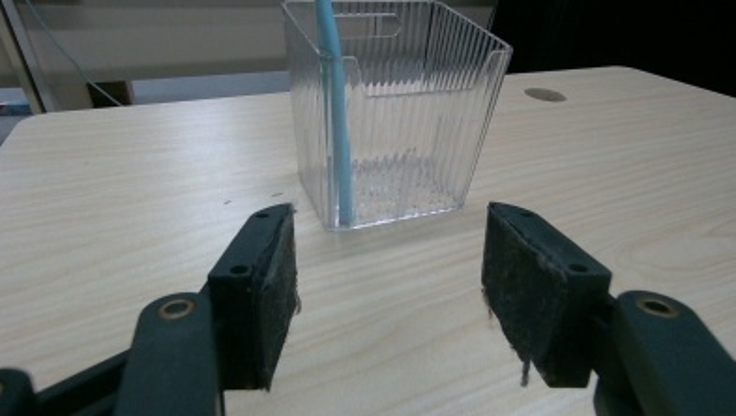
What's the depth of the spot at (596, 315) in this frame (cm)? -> 7.2 centimeters
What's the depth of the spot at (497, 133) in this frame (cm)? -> 38.3 centimeters
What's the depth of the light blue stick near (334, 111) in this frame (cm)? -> 19.9 centimeters
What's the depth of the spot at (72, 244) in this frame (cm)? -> 21.5 centimeters
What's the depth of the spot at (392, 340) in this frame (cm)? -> 18.3 centimeters
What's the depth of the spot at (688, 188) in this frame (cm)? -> 32.2 centimeters
